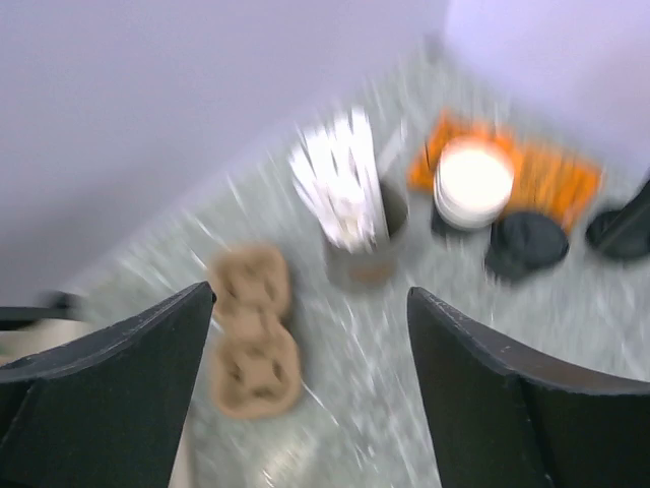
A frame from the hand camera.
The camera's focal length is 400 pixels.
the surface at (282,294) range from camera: 20.1 in
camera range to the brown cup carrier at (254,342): 19.5 in
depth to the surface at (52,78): 15.2 in
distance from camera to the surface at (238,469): 18.8 in
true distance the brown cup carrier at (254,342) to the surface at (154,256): 9.1 in
